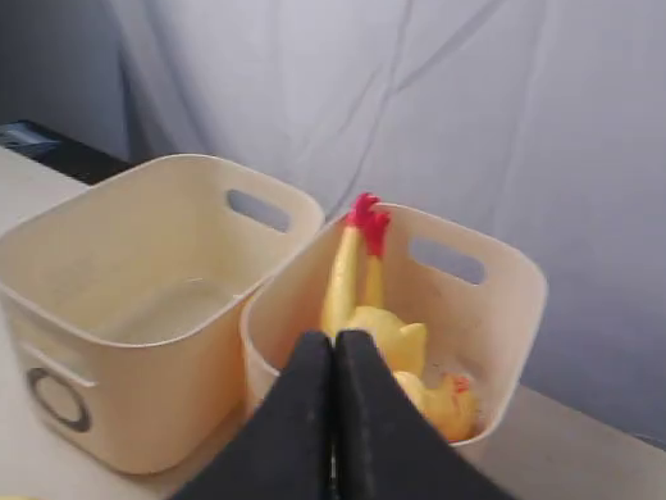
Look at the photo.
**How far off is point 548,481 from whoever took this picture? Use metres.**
Estimated at 0.535 m.

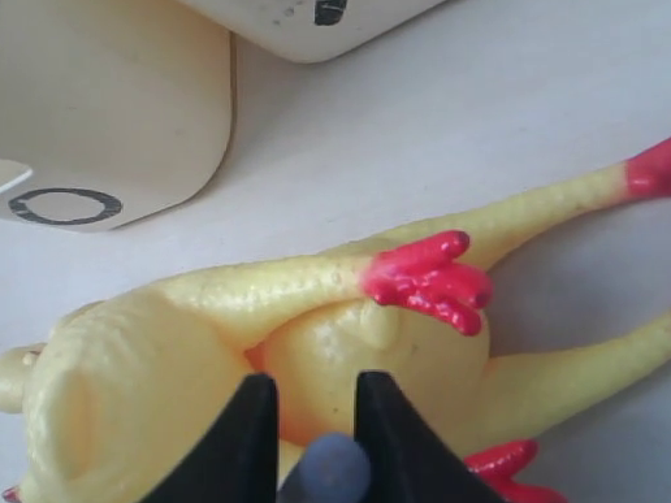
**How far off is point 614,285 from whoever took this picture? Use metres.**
Estimated at 0.229 m.

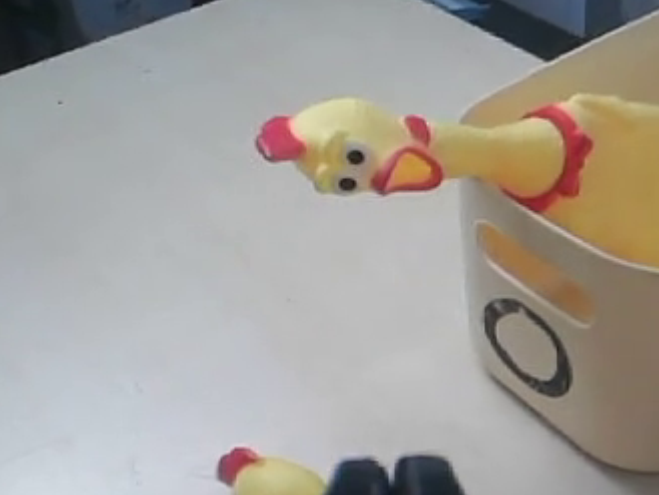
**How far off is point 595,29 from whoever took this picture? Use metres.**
Estimated at 1.210 m.

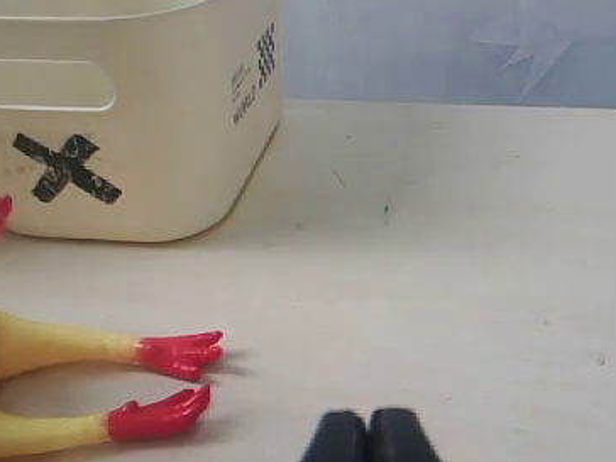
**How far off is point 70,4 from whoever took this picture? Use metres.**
Estimated at 0.646 m.

